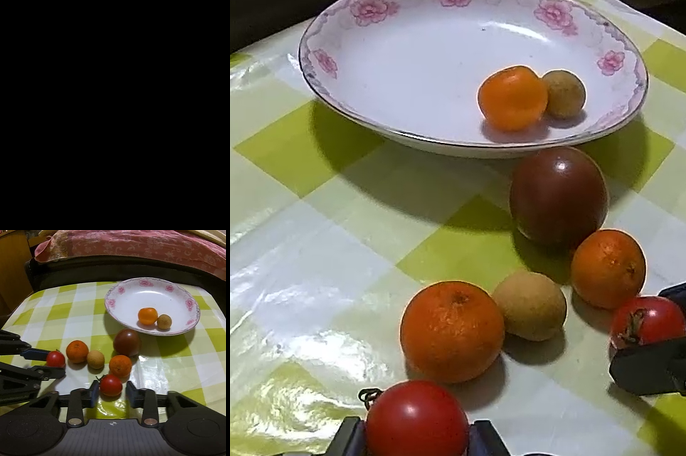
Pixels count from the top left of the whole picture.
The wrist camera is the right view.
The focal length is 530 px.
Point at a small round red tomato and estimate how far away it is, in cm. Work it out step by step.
Position in the image: (417, 431)
Edges: (365, 429), (468, 429)
Span in the image = 468 - 365 = 103 px
True span ~ 2.9 cm
Depth = focal length * true span / span in the image = 530 * 2.9 / 103 = 14.9 cm
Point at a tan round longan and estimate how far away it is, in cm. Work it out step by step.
Position in the image: (532, 306)
Edges: (518, 271), (546, 340)
Span in the image = sqrt((546 - 518)**2 + (340 - 271)**2) = 74 px
True span ~ 2.6 cm
Depth = focal length * true span / span in the image = 530 * 2.6 / 74 = 18.6 cm
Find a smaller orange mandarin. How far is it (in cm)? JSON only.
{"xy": [609, 270], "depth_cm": 18.0}
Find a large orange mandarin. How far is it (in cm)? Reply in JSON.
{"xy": [452, 332], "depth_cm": 16.1}
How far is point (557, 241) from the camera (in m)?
0.197
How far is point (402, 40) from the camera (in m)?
0.283
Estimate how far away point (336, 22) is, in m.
0.265
